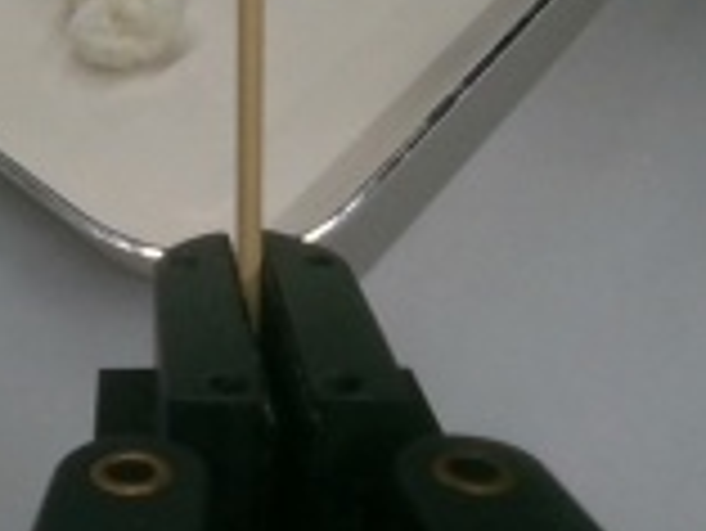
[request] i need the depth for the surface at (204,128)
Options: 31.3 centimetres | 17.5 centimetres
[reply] 17.5 centimetres
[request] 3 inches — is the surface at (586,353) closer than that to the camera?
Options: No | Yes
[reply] No
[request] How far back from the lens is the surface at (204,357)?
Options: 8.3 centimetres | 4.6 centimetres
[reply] 8.3 centimetres
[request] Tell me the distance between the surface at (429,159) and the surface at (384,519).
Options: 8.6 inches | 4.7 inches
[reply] 4.7 inches
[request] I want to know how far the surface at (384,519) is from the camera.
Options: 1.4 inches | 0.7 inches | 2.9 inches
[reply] 2.9 inches
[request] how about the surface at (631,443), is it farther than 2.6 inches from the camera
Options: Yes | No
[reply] Yes
